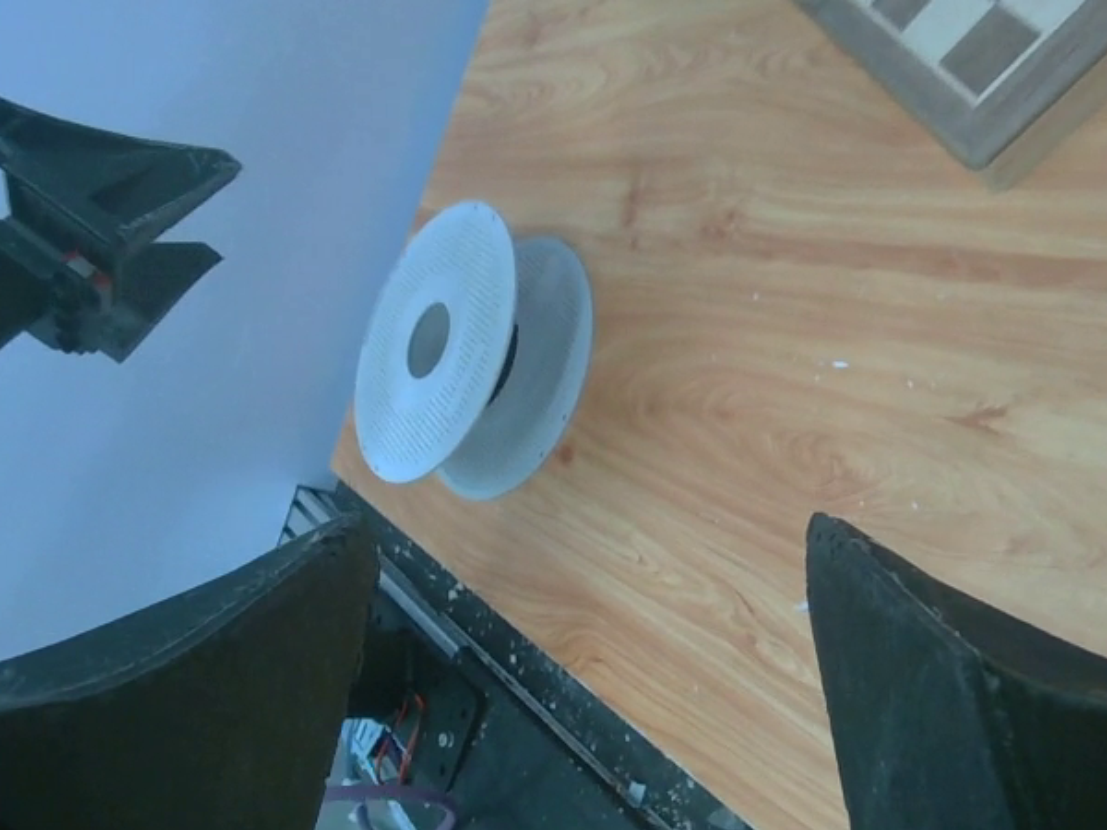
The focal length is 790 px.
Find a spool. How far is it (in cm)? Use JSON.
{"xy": [473, 369], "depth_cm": 48.7}
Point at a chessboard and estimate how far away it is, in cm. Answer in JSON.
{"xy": [999, 69], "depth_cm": 32.1}
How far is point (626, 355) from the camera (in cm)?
48.9
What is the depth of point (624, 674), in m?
0.431
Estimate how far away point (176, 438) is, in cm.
72.5
